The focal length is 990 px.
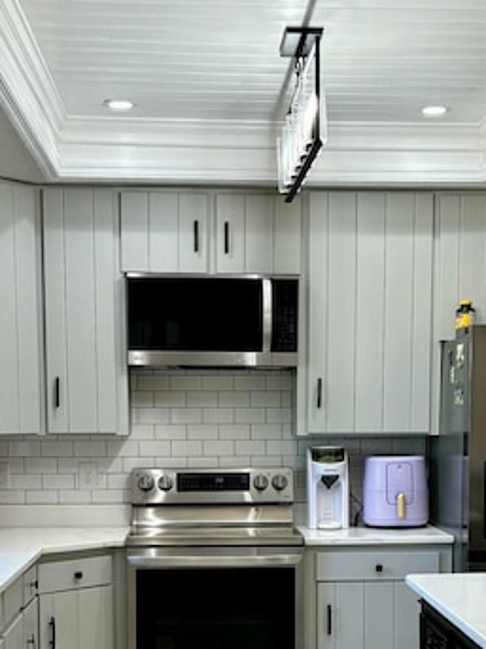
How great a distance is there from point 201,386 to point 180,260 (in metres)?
0.64

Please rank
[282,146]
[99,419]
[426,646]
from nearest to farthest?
[426,646]
[282,146]
[99,419]

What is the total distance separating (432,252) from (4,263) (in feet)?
6.11

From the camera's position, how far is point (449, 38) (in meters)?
3.36

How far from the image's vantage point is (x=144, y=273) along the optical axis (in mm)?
4412

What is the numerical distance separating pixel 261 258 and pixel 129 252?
579 millimetres

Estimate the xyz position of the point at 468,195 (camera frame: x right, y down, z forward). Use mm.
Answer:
(999, -549, 4511)

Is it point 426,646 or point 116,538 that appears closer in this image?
point 426,646

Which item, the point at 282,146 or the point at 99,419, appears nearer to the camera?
the point at 282,146

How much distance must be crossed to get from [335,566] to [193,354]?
3.64ft

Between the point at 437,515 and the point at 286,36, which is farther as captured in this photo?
the point at 437,515

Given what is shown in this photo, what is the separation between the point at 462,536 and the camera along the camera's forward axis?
13.1ft

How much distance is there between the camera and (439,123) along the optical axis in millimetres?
4338

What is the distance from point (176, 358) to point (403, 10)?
5.91 ft

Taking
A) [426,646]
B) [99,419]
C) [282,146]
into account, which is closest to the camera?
[426,646]

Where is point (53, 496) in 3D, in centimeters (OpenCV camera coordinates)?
(-90, 82, 462)

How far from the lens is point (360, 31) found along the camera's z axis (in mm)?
3303

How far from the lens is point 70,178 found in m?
4.32

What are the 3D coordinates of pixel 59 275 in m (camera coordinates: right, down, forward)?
(-0.79, -0.19, 4.38)

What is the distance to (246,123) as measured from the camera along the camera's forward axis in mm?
4328

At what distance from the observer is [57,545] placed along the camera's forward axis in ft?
12.7

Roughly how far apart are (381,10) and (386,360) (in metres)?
1.73

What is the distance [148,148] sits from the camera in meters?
4.35
